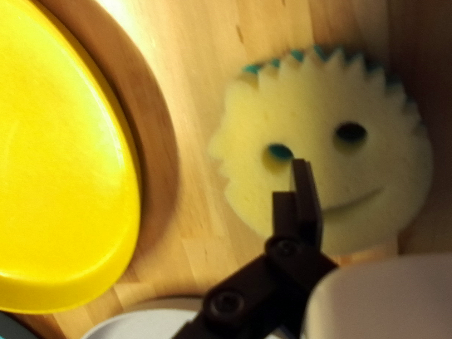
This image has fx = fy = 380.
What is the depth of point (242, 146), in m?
0.175
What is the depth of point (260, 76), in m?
0.160
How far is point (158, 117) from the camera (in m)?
0.220
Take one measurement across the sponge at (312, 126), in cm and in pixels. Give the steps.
Physical span ≈ 10.0 cm
Endpoints: (288, 54), (354, 251)
Span in pixels = √((354 − 288)² + (251 − 54)²) = 208 px
